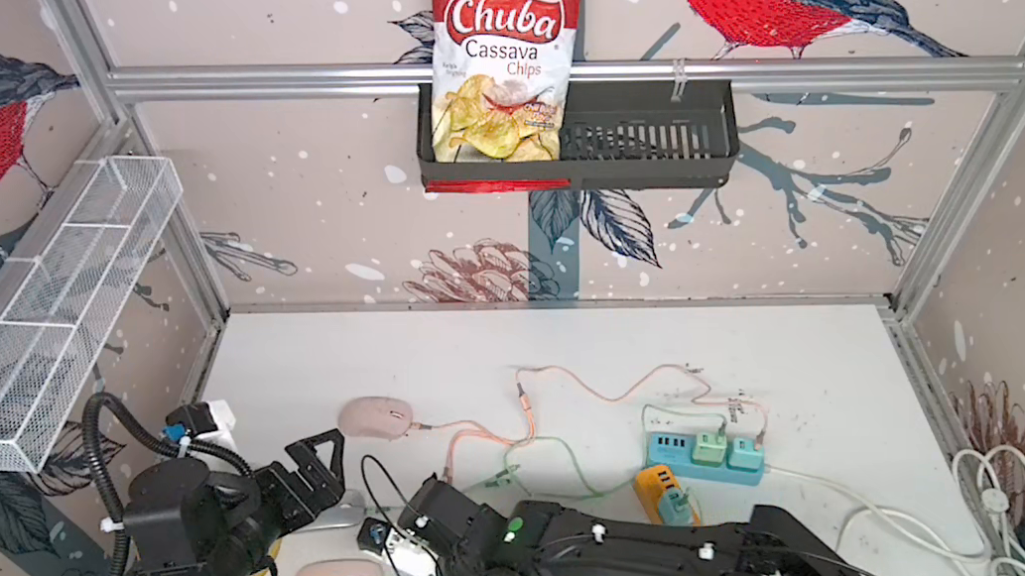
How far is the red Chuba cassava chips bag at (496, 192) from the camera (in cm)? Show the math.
True span ≈ 18.0 cm
Edges: (426, 191), (567, 192)
Span in pixels = sqrt((567 - 426)^2 + (192 - 191)^2) = 141 px
Focal length ≈ 720 px
Depth = focal length * true span / span in pixels = 720 * 18.0 / 141 = 91.9 cm
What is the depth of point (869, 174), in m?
1.093
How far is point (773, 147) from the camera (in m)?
1.060
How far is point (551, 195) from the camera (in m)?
1.132
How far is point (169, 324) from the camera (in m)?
1.150
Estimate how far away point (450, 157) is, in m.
0.897
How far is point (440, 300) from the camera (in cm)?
127.6
